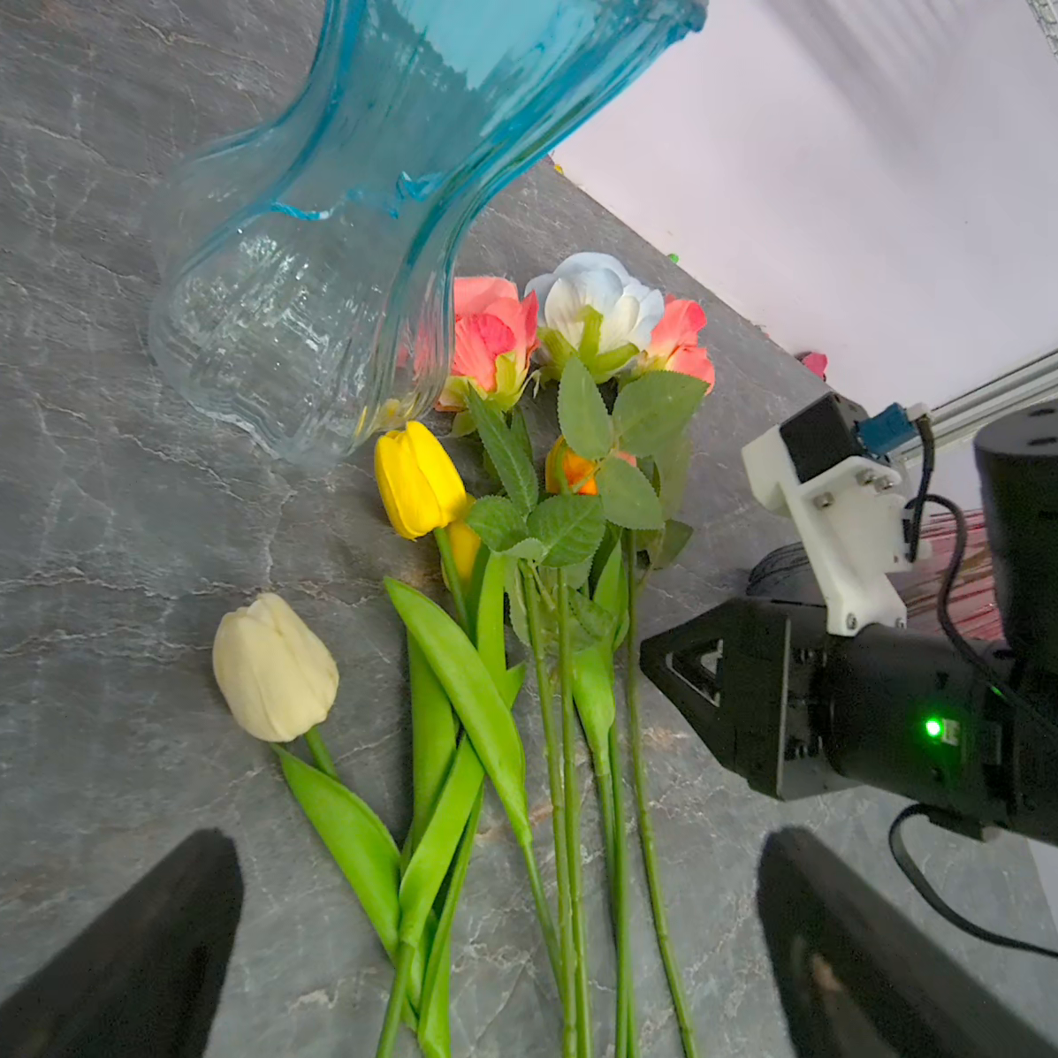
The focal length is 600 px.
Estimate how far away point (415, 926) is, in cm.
20.2
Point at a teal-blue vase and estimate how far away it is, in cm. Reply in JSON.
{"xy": [308, 226], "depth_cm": 17.3}
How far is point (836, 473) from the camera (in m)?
0.232
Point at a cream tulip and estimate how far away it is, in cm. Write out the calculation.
Pixel: (273, 665)
Endpoints: (238, 609), (308, 729)
Apparent size = sqrt((308 - 238)**2 + (729 - 609)**2) = 139 px
Real size ~ 4.3 cm
Distance from the camera = focal length * real size / apparent size = 600 * 4.3 / 139 = 18.6 cm
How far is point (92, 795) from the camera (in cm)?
17.7
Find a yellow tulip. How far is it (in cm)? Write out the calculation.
Pixel: (421, 483)
Endpoints: (381, 494), (453, 463)
Apparent size = sqrt((453 - 381)**2 + (494 - 463)**2) = 78 px
Real size ~ 3.1 cm
Distance from the camera = focal length * real size / apparent size = 600 * 3.1 / 78 = 23.8 cm
